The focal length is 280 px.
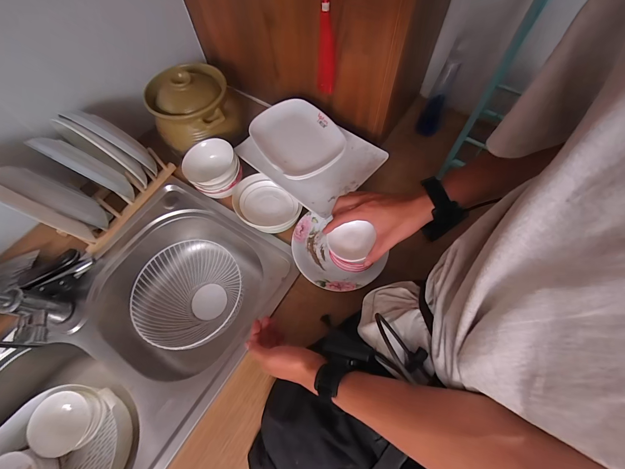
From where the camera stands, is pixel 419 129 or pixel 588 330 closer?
pixel 588 330

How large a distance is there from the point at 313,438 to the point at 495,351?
11.19 inches

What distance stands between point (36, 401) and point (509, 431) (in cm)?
82.8

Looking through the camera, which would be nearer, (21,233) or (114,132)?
(114,132)

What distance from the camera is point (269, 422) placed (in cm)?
42.8

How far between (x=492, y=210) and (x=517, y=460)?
0.804 ft

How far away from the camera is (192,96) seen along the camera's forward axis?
24.36 inches

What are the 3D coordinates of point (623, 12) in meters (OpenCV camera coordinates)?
(0.208, -0.148, 0.187)

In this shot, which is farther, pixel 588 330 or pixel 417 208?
pixel 417 208

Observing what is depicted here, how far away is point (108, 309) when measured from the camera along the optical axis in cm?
57.6

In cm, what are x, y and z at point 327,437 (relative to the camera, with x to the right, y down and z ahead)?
(2.1, 28.2, 38.9)

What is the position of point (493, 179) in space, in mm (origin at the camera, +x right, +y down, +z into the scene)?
(239, -73, 370)

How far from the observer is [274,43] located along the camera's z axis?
630 millimetres

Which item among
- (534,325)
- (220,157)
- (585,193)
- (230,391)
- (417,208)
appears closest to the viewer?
(585,193)

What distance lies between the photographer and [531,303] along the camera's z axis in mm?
221

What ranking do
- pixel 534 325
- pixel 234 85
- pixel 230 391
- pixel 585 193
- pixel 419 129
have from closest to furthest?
pixel 585 193
pixel 534 325
pixel 230 391
pixel 419 129
pixel 234 85

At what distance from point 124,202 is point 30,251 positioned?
0.227m

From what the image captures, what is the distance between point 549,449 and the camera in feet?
0.754

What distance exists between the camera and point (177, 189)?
27.50 inches

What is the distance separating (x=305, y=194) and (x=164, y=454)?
1.689 feet

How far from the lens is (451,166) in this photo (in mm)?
636

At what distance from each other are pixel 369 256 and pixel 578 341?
27.7cm

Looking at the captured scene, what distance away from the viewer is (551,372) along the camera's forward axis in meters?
0.217
